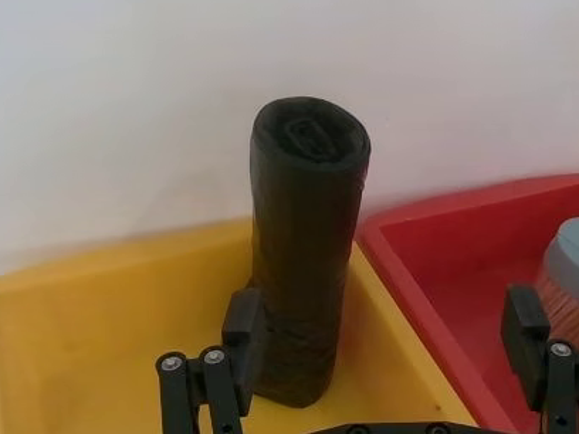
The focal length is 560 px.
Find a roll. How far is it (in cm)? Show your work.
Position in the image: (304, 253)
Endpoints: (253, 244), (348, 260)
Span in pixels = √((348 − 253)² + (260 − 244)²) = 96 px
True span ≈ 4.0 cm
Depth = focal length × true span / span in pixels = 560 × 4.0 / 96 = 23.3 cm
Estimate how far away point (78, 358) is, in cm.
29.4
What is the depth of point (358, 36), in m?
0.260
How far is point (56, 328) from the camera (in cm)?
27.6
